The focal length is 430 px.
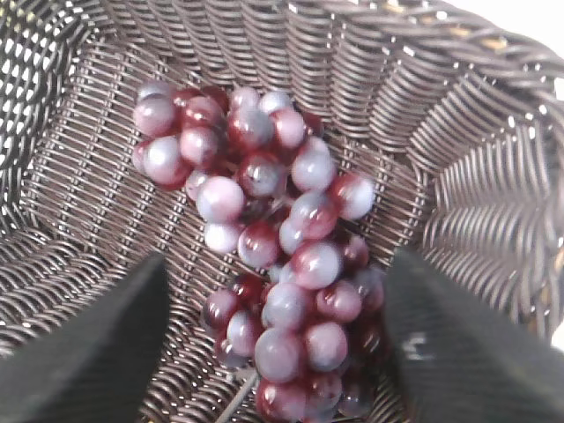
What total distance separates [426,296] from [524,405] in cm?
3.8

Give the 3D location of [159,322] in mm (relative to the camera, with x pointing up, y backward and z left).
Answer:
(-36, -123, 35)

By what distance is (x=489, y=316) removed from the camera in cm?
8.3

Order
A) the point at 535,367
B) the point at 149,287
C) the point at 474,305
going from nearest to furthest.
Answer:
the point at 535,367 → the point at 474,305 → the point at 149,287

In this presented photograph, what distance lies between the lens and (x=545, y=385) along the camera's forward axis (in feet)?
0.20

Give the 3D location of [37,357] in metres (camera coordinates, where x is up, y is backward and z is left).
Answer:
(-0.027, -0.072, 0.041)

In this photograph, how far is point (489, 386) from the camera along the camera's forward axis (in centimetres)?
7.4

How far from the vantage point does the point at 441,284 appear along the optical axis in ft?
0.32

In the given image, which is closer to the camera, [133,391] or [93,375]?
[93,375]

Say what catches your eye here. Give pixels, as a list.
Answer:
- basket weave [80, 168]
- grape [269, 239]

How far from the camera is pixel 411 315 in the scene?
0.11m

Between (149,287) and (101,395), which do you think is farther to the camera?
(149,287)

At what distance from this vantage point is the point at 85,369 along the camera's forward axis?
78 millimetres

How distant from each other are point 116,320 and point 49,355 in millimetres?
20

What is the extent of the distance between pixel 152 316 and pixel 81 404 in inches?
1.39

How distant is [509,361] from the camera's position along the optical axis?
6.9cm

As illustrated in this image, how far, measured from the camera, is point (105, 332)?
87 mm

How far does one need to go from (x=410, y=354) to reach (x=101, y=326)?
2.98 inches
